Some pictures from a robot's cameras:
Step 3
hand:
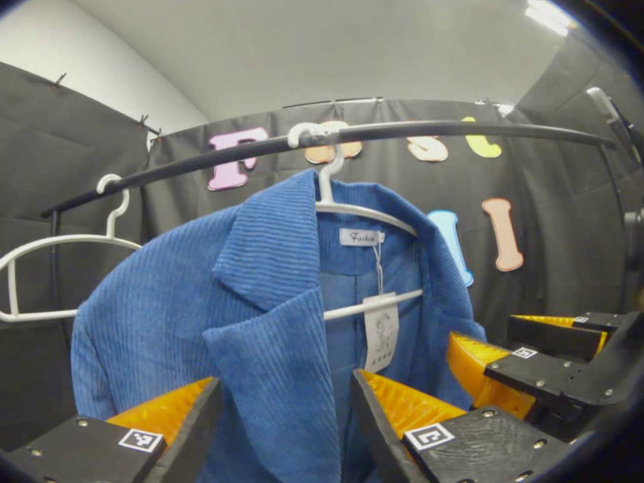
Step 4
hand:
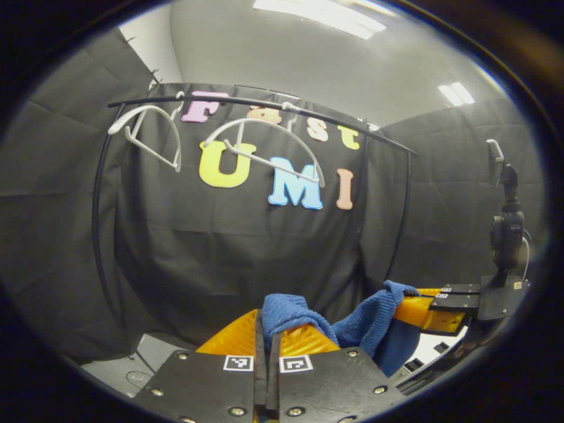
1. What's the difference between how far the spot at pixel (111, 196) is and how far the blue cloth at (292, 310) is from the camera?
around 0.595 m
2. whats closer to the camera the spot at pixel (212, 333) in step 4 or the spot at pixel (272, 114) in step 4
the spot at pixel (212, 333) in step 4
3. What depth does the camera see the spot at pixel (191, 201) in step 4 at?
around 0.875 m
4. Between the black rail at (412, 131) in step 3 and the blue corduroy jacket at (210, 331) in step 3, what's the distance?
around 0.263 m
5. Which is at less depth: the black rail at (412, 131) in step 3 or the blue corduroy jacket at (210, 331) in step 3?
the blue corduroy jacket
